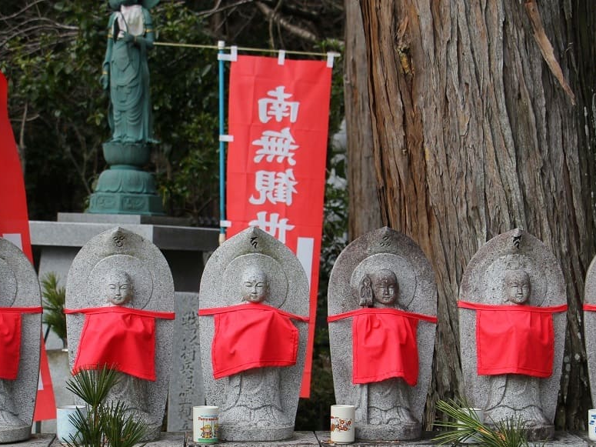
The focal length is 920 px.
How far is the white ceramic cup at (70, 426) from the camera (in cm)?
395.5
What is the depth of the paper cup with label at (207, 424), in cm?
400.0
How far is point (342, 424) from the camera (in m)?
4.04
